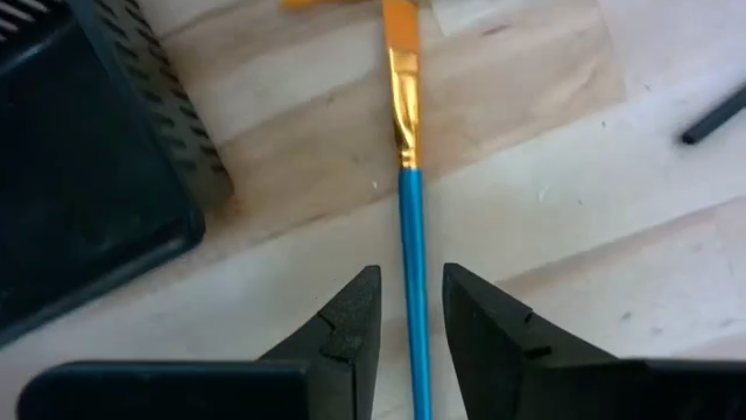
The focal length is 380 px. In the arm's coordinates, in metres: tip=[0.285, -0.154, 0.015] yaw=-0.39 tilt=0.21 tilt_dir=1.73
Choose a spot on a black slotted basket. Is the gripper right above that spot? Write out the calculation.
Black slotted basket: pixel (114, 180)
Going straight down, the gripper lands at: (412, 256)
Offset right in the picture ≈ -0.116 m
Offset up in the picture ≈ 0.026 m
Picture right, in the arm's axes = (cos(yaw), sin(yaw)) = (cos(-0.39), sin(-0.39)) = (0.925, -0.380)
Picture up, in the arm's axes = (-sin(yaw), cos(yaw)) = (0.380, 0.925)
Move = offset right · picture right + offset up · picture up = -0.116 · (0.925, -0.380) + 0.026 · (0.380, 0.925) = (-0.097, 0.068) m
Goal = tip + move = (0.285, -0.154) + (-0.097, 0.068) = (0.188, -0.086) m
Length of the move = √((-0.097)² + 0.068²) = 0.118 m
Lined up (within 0.02 m)? 0.118 ≥ 0.02, so no
